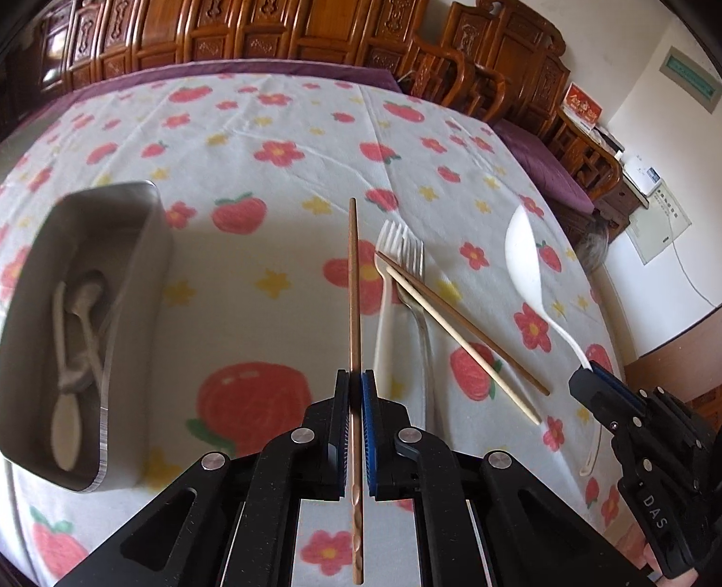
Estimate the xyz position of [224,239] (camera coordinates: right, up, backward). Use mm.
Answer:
(-110, 45, -214)

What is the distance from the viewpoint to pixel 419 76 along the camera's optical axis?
0.75m

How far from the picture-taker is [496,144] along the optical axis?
0.50 meters

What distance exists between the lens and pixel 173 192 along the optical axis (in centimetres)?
22.5

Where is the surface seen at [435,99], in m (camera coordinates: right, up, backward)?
(0.214, 0.554, -0.671)

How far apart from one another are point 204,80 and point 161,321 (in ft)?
1.66

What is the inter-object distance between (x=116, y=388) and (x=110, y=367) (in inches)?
0.47

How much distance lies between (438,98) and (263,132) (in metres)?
0.61

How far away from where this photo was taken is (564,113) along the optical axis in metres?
0.95

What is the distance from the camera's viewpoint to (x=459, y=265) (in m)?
0.27

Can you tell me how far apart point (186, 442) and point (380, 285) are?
182mm

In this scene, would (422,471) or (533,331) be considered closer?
(422,471)

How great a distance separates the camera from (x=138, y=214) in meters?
0.18

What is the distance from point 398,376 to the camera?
0.20 meters

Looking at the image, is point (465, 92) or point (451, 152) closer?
point (451, 152)

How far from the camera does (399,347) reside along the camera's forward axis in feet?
0.68

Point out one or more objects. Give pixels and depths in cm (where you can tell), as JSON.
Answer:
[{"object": "metal tray", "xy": [161, 251], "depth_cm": 17.1}, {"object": "white plastic fork", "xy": [388, 288], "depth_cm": 22.2}, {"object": "metal fork", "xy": [423, 323], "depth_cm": 22.2}, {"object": "single brown chopstick", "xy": [354, 288]}]

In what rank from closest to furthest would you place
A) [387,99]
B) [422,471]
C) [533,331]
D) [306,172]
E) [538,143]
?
[422,471] → [533,331] → [306,172] → [387,99] → [538,143]
